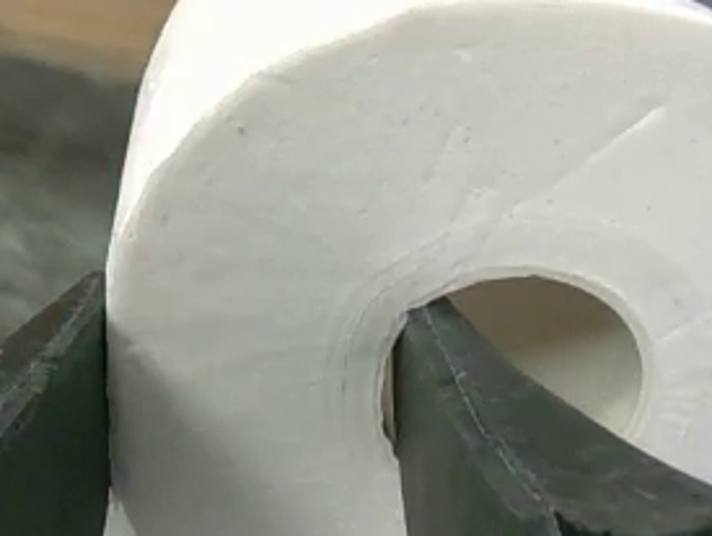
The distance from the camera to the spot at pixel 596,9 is 11.6 cm.
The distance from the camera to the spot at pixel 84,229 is 60.4 cm.
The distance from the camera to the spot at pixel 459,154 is 12.4 cm.
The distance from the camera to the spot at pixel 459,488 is 9.2 cm.
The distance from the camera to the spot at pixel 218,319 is 13.1 cm.
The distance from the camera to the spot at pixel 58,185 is 61.4 cm.
